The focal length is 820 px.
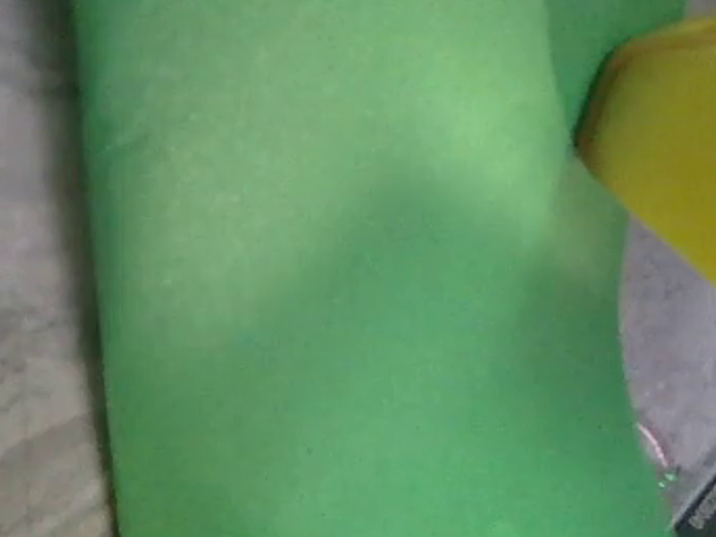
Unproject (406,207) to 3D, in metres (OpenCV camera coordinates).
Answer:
(0.004, -0.006, 0.082)

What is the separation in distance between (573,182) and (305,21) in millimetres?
60

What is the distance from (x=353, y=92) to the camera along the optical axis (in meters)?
0.07

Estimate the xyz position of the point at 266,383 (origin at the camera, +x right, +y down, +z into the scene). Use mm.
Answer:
(-8, 10, 74)

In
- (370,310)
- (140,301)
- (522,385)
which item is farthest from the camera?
(522,385)

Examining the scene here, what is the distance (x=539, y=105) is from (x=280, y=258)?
0.136 feet

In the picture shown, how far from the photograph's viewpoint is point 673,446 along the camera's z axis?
259 millimetres

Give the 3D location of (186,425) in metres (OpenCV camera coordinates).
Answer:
(-0.014, 0.013, 0.068)

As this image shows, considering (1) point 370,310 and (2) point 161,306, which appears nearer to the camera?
(2) point 161,306

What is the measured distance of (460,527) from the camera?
11.8cm

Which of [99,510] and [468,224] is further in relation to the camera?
[468,224]

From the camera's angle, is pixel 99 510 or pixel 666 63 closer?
pixel 99 510

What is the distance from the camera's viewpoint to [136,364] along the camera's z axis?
60 millimetres

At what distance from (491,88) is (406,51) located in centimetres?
1.7

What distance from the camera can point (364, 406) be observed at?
89 mm

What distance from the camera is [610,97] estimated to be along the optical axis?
4.08 inches

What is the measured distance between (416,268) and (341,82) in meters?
0.03

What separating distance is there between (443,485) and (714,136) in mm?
54

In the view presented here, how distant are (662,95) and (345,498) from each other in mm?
58

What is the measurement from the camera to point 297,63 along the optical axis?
62 millimetres

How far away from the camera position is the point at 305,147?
6.6 cm

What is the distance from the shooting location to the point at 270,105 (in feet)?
0.20

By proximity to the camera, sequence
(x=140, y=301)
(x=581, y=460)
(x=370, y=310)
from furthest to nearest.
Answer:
(x=581, y=460) → (x=370, y=310) → (x=140, y=301)
